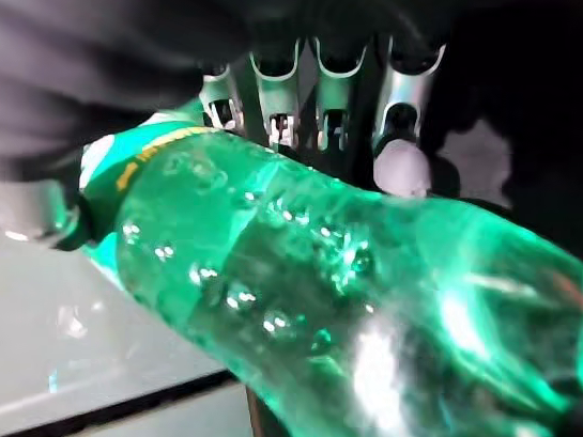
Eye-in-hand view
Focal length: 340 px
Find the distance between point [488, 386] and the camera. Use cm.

Point [488, 386] sits about 5.4 cm away.

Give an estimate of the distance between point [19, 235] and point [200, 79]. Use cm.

Somewhere around 5.8 cm.

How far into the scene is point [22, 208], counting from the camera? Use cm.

7.1 cm from the camera.

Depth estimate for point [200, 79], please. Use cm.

Close to 6.5 cm.

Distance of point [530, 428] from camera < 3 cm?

no

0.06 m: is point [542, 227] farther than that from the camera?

yes

